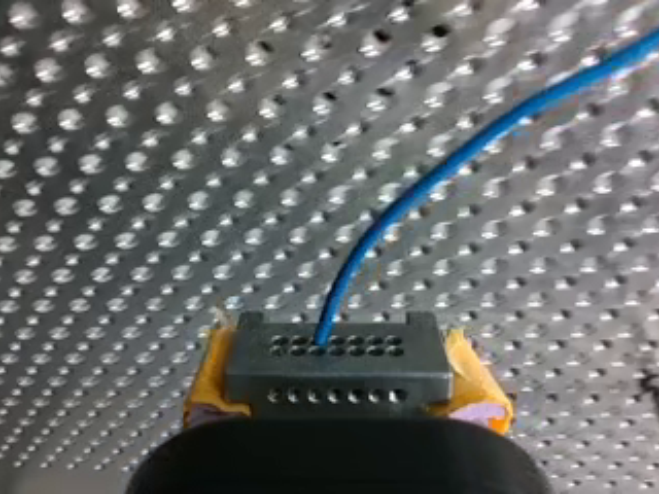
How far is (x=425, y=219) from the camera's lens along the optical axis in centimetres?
25.4

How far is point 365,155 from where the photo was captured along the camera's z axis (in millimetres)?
239

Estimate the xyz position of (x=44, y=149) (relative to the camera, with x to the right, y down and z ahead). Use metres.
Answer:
(-0.116, -0.040, 0.253)

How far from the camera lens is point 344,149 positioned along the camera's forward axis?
238mm

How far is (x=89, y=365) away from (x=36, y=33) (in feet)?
0.614

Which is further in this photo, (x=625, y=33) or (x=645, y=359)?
(x=645, y=359)

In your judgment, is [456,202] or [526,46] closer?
[526,46]

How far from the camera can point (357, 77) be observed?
219 millimetres

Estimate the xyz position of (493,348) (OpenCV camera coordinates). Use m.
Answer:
(0.079, 0.049, 0.298)

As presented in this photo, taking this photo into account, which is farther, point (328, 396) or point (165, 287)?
point (165, 287)

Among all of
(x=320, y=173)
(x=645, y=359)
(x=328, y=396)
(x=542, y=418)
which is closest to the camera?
(x=328, y=396)

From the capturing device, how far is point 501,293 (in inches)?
10.81

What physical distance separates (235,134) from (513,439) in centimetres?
22.8

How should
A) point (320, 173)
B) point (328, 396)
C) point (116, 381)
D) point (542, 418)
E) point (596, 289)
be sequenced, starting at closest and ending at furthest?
point (328, 396)
point (320, 173)
point (596, 289)
point (542, 418)
point (116, 381)

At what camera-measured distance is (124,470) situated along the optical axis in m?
0.411

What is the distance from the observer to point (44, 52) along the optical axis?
22.6 cm

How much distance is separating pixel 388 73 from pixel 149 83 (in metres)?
0.087

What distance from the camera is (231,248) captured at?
0.276 meters

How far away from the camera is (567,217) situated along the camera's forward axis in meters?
0.246

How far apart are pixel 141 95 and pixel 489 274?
0.159 m

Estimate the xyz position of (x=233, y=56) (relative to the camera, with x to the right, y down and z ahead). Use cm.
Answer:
(-3.4, -6.7, 21.9)

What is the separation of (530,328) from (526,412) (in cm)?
6.3
